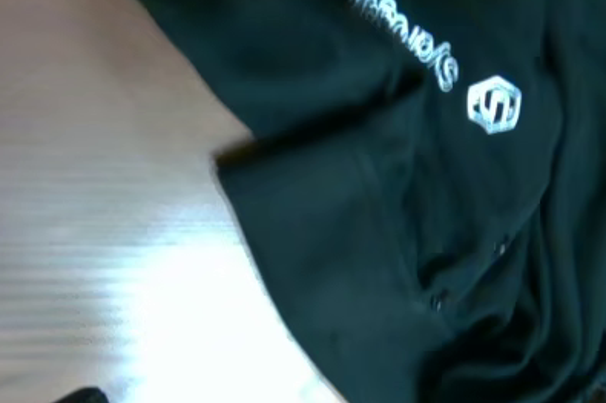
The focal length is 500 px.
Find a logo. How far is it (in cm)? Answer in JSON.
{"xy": [491, 95], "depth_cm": 22.6}
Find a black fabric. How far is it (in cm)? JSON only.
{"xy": [444, 235], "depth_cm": 25.0}
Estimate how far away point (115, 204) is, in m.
0.206
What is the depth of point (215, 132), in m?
0.208
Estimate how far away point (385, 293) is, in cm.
25.5
